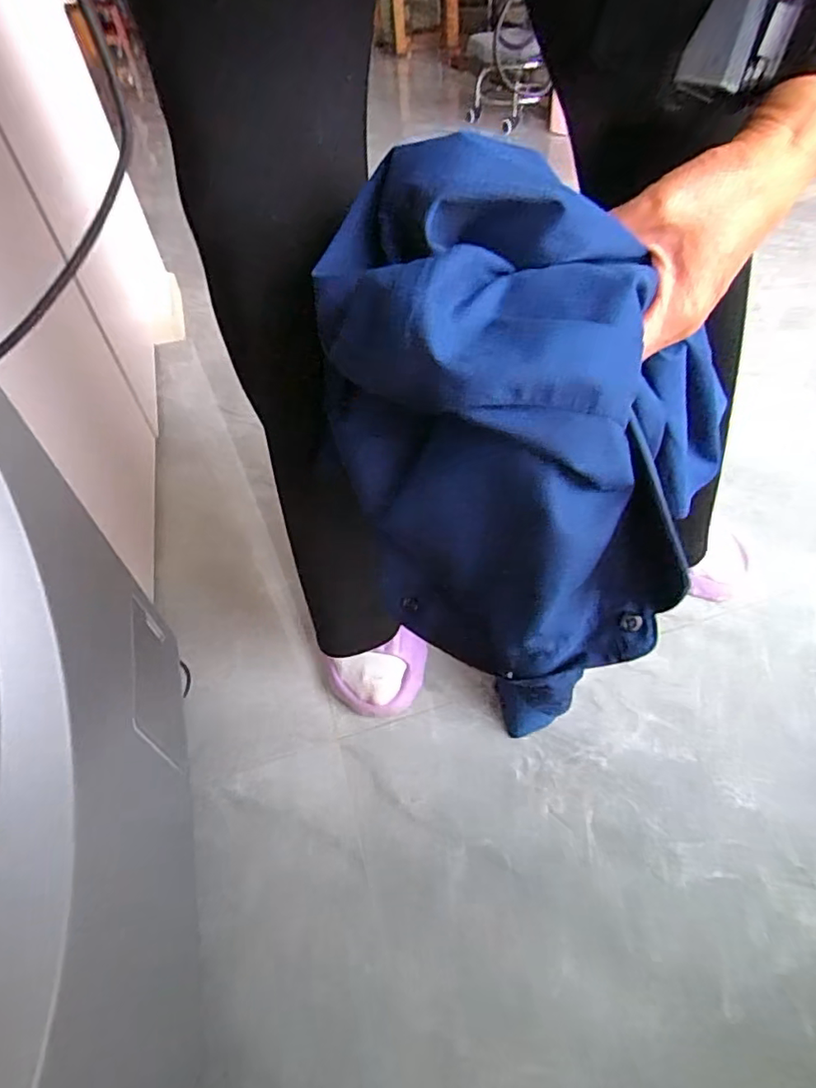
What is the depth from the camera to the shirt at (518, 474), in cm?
28.8
